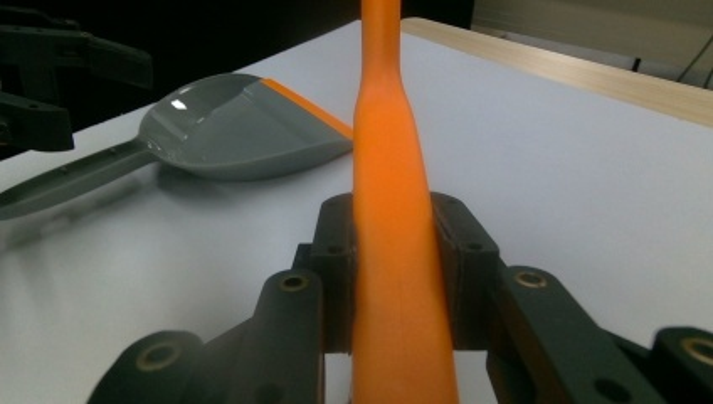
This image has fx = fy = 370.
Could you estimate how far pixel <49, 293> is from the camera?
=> 22.9 cm.
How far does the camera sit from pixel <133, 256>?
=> It's roughly 24.4 cm from the lens.
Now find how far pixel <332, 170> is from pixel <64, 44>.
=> Approximately 18.5 cm.
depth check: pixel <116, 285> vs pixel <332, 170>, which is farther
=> Pixel <332, 170> is further.
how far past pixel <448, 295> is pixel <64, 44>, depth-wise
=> Roughly 14.2 cm.
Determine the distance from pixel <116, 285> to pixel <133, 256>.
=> Somewhere around 2.2 cm.
